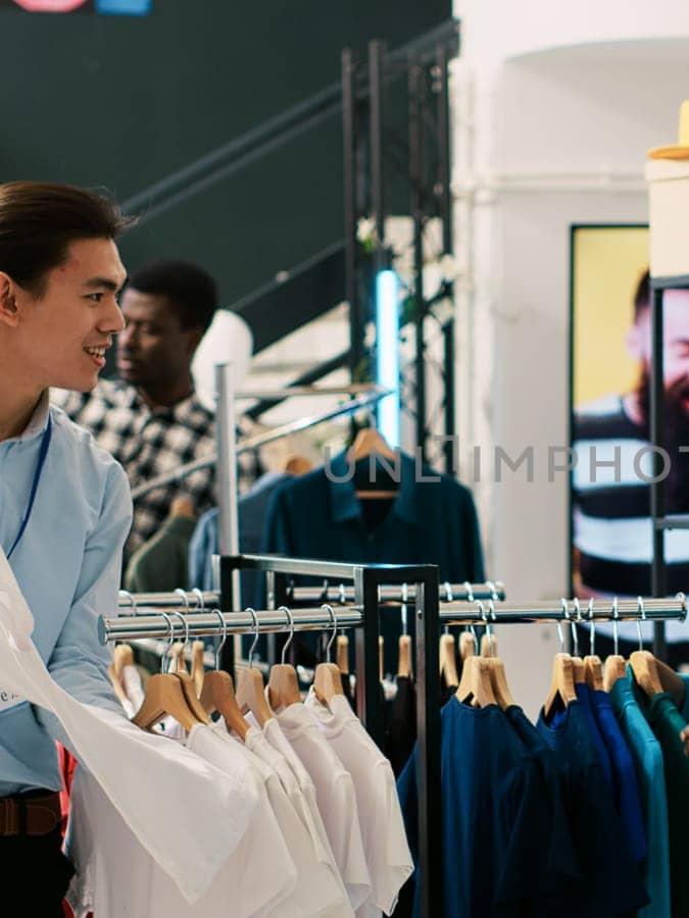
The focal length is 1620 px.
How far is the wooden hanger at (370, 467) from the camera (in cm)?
433.2
